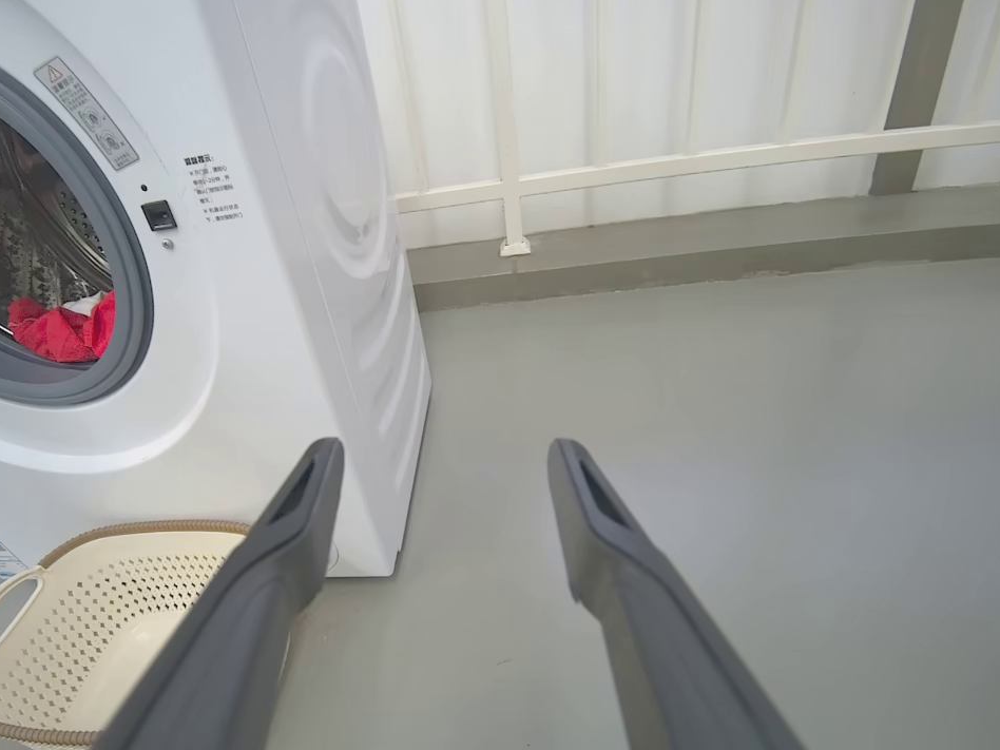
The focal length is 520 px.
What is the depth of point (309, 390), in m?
0.47
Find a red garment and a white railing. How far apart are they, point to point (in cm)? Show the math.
Red garment: at (61, 334), depth ~ 56.8 cm
White railing: at (957, 136), depth ~ 100.9 cm
Difference in the image plane ~ 157.8 cm
Depth difference = 100.9 - 56.8 = 44.1 cm
Total distance = sqrt(difference in the image plane**2 + depth difference**2) = sqrt(157.8**2 + 44.1**2) = 163.8 cm
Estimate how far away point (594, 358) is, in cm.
99.9
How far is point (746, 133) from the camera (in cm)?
113.2
